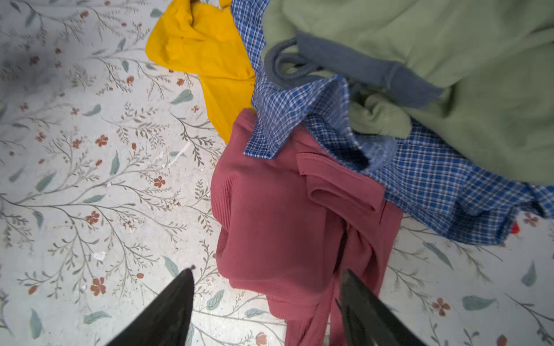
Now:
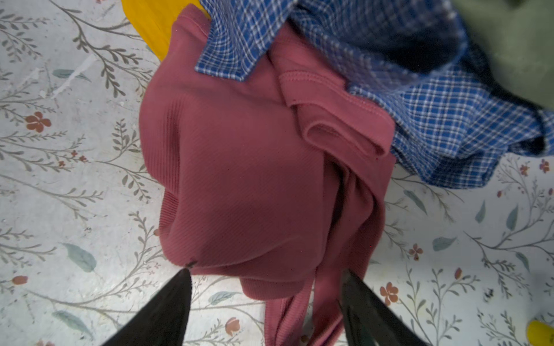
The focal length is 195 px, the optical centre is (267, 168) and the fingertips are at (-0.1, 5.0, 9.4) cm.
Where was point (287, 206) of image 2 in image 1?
[294, 245]
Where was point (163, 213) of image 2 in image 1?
[219, 242]
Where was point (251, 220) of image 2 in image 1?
[270, 252]
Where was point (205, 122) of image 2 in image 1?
[244, 188]
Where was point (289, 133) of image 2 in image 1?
[301, 193]
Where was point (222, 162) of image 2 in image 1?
[252, 212]
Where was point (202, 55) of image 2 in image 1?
[248, 144]
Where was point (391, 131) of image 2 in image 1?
[379, 192]
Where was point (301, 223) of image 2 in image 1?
[305, 259]
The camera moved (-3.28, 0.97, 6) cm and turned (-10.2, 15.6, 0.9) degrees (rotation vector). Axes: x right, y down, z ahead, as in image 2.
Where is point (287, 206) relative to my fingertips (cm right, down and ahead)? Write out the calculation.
Same point in image 1: (294, 245)
Lens distortion: small
With the camera's turn undone = (294, 245) rotated by (10.2, -15.6, -0.9) degrees = (241, 207)
Shift in x = 241 - 287 = -46 px
Pixels from centre = 241 - 267 = -26 px
Depth = (focal length × move right - pixels from centre × move ahead) / shift = (195 × (-3.28) - (-26) × 6) / (-46) = (-639.6 - (-156)) / (-46) = -483.6 / (-46) = 10.5 cm
Right of the camera ≈ 1.0 cm
Down from the camera ≈ 1.9 cm
Offset = (right, down, depth) - fingertips = (1.0, 1.9, 10.5) - (-0.1, 5.0, 9.4) = (1.1, -3.1, 1.1) cm
Would the fingertips close on that exact spot? no
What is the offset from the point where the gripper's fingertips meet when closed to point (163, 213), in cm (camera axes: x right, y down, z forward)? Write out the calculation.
Same point in image 1: (219, 242)
Lens distortion: small
With the camera's turn undone = (219, 242) rotated by (10.2, -15.6, -0.9) degrees = (162, 211)
Shift in y = 211 - 213 = -2 px, too small to triangulate
Depth ≈ 14.3 cm
Right of the camera ≈ -7.6 cm
Down from the camera ≈ 3.1 cm
Offset = (right, down, depth) - fingertips = (-7.6, 3.1, 14.3) - (-0.1, 5.0, 9.4) = (-7.5, -1.9, 4.9) cm
Would the fingertips close on that exact spot? no
